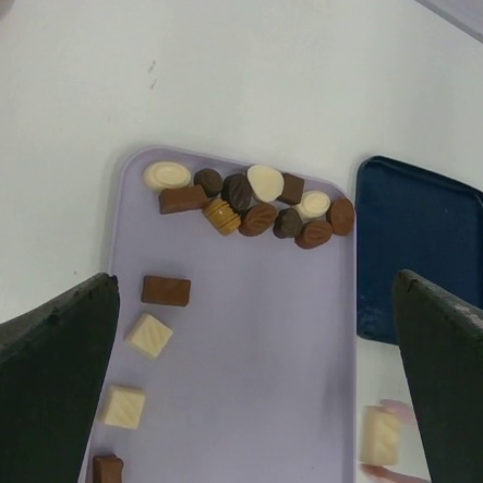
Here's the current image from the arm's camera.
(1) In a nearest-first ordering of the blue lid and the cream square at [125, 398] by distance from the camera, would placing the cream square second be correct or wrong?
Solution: wrong
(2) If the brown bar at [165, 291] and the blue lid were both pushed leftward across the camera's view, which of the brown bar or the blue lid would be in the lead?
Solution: the brown bar
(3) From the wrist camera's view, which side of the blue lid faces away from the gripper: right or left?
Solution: right
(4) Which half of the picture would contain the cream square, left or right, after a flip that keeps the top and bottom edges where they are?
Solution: right
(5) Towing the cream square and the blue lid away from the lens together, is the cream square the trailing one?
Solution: yes
